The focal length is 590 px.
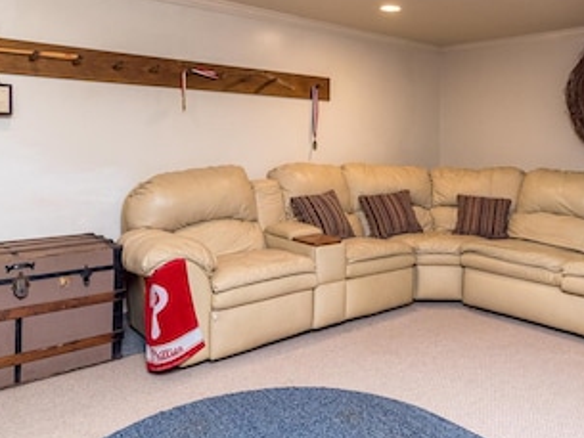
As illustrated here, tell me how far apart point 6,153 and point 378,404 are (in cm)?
263

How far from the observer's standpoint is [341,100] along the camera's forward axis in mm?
5341

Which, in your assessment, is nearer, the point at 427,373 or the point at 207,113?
the point at 427,373

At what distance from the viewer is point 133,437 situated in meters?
2.78

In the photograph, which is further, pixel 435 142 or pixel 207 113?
pixel 435 142

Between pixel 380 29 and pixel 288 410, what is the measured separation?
355cm

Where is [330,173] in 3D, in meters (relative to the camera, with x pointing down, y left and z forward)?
(-0.39, -0.34, 4.92)

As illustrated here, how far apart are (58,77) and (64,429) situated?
84.0 inches

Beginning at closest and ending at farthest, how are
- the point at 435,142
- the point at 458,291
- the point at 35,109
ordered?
the point at 35,109, the point at 458,291, the point at 435,142

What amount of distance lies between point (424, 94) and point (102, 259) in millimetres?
3697

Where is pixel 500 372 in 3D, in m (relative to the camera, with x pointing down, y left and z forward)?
(0.86, -1.17, 3.24)

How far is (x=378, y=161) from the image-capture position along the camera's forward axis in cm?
569

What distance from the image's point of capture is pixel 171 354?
3425mm

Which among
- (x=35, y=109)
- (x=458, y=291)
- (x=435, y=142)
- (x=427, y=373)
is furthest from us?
(x=435, y=142)

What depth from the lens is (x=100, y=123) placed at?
13.6 ft

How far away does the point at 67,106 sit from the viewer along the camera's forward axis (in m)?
4.01

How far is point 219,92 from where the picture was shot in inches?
181

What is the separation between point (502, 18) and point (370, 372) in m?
2.93

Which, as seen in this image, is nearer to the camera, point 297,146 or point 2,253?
point 2,253

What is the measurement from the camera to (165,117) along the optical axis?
4384mm

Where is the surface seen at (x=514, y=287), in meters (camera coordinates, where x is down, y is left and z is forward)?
(0.50, -1.61, 4.09)

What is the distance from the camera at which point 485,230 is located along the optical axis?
476 centimetres

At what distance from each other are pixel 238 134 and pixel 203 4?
39.8 inches
